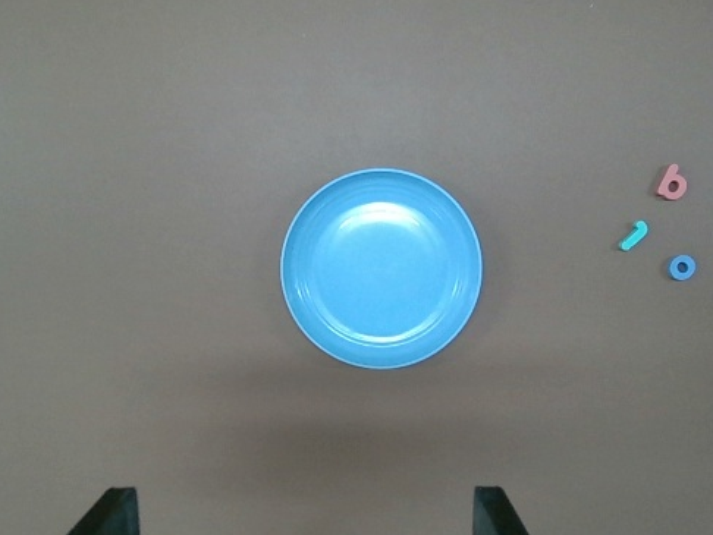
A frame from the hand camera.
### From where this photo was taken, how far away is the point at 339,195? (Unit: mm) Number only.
564

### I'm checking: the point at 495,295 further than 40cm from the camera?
yes

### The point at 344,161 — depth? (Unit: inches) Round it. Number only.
23

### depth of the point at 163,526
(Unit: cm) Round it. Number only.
61

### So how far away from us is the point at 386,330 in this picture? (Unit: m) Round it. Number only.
0.58

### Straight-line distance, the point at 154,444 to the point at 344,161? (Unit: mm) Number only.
362

